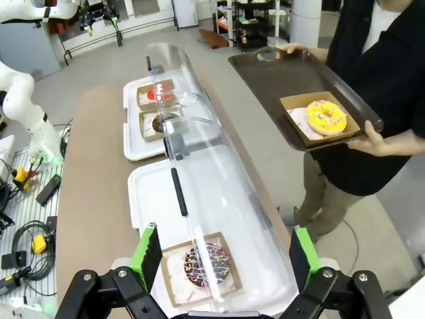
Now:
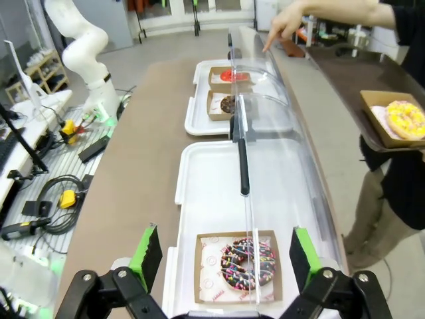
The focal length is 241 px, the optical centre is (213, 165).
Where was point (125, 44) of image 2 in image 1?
[52, 69]
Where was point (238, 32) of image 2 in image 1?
[156, 51]
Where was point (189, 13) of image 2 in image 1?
[109, 25]
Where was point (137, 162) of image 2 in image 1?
[91, 197]
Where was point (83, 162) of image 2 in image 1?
[42, 205]
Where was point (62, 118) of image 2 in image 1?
[11, 166]
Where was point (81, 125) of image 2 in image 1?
[31, 170]
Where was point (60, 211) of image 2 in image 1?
[35, 257]
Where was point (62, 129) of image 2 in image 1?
[15, 178]
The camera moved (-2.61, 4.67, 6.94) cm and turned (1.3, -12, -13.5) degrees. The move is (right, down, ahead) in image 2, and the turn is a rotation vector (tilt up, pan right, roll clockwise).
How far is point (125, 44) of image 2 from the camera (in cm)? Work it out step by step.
In image 1: (52, 69)
Lens distortion: too large to triangulate
Depth ≈ 368.7 cm
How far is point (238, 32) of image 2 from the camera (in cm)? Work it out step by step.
In image 1: (156, 51)
Lens distortion: too large to triangulate
Depth ≈ 69.4 cm
